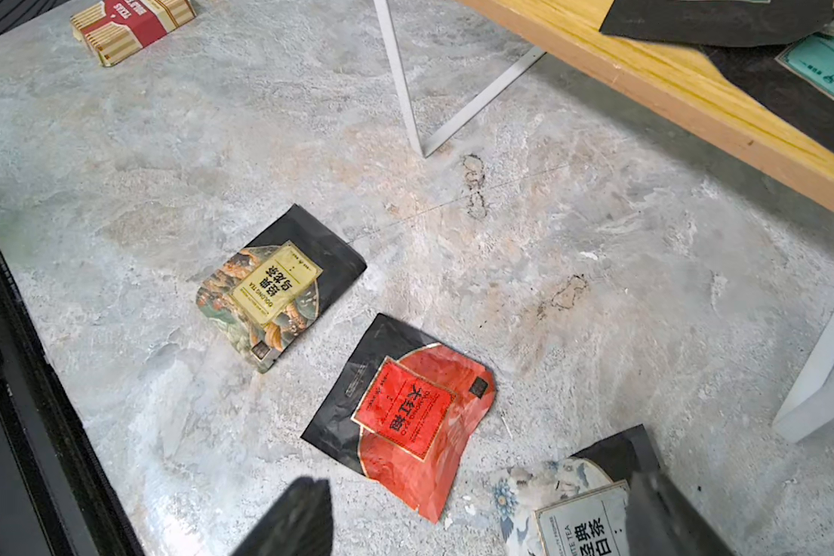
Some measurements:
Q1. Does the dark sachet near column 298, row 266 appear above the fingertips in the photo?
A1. Yes.

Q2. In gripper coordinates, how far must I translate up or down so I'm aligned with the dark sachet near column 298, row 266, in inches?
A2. 3.7 in down.

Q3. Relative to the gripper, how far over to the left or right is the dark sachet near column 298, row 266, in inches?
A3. 4.6 in left.

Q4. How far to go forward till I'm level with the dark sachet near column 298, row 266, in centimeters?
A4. Roughly 22.4 cm.

